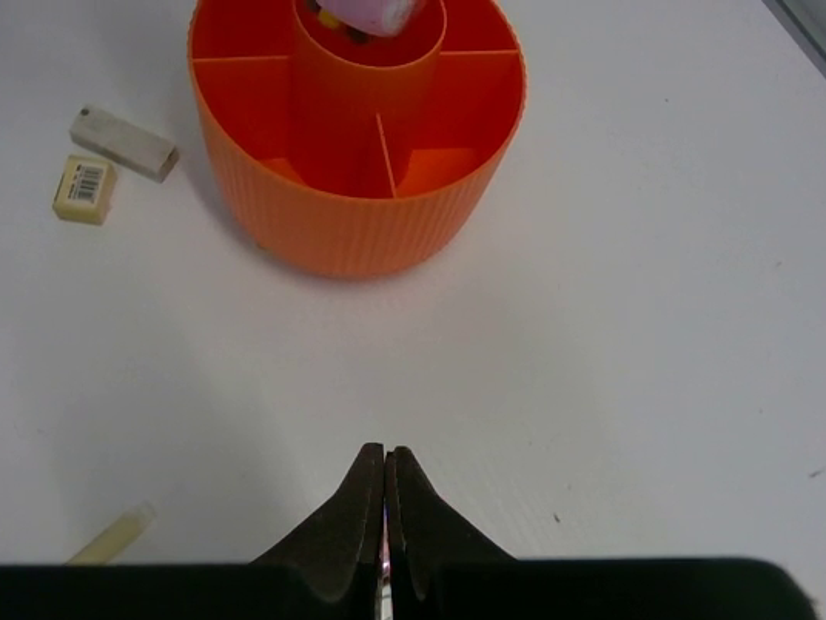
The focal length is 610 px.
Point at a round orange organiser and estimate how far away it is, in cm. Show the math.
Location: (358, 153)
Edges: (356, 43), (356, 278)
Size in pixels = 278 − 43 = 235 px
Actual size ≈ 10.3 cm
Depth = focal length × actual size ÷ size in pixels = 610 × 10.3 ÷ 235 = 26.7 cm
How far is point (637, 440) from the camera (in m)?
0.331
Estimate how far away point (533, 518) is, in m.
0.308
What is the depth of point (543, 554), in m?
0.303
